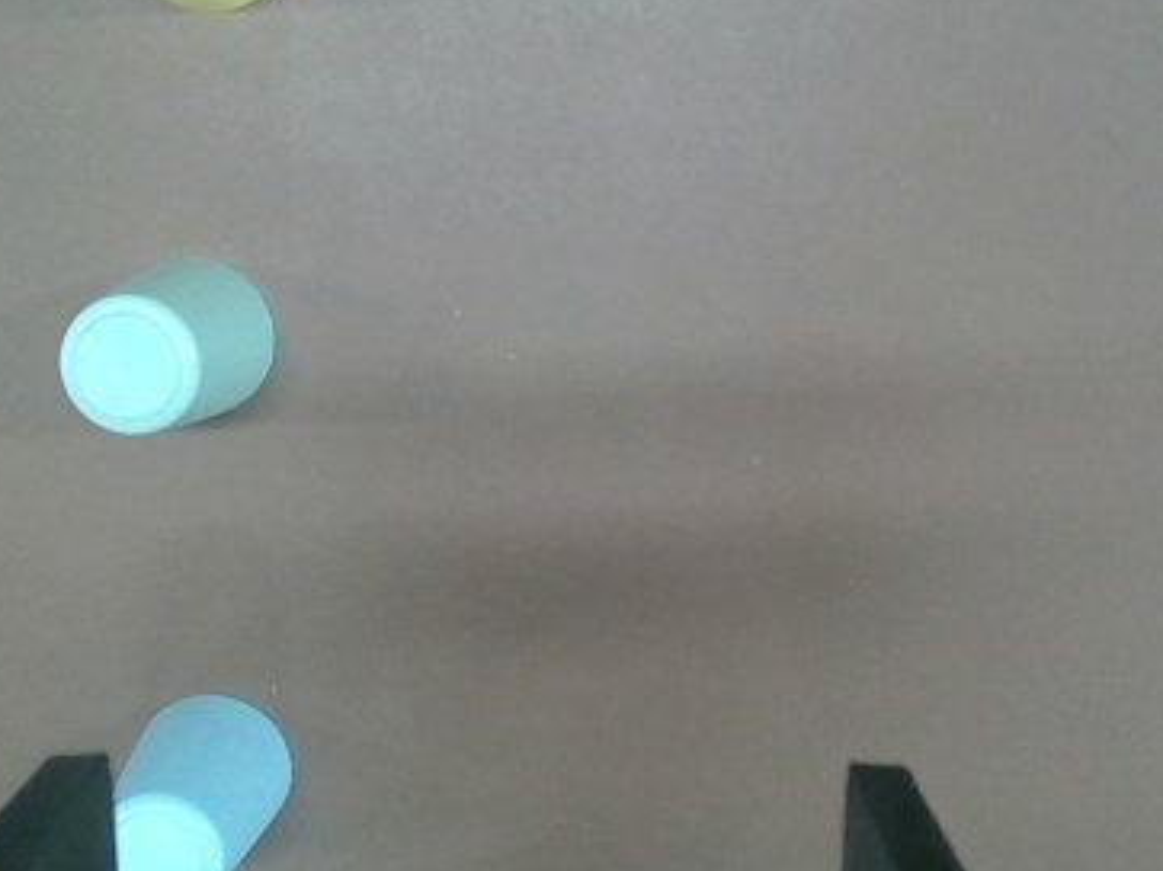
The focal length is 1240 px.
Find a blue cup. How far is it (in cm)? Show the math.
Pixel: (197, 808)
Endpoints: (125, 762), (251, 850)
Apparent size = √((251 - 125)² + (850 - 762)²) = 154 px
True size ≈ 6.8 cm
Depth = focal length × true size / apparent size = 1240 × 6.8 / 154 = 54.8 cm
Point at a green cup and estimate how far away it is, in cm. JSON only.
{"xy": [164, 353], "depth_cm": 48.4}
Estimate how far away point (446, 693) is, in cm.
59.4
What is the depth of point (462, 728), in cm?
59.7
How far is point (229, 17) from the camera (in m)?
0.550
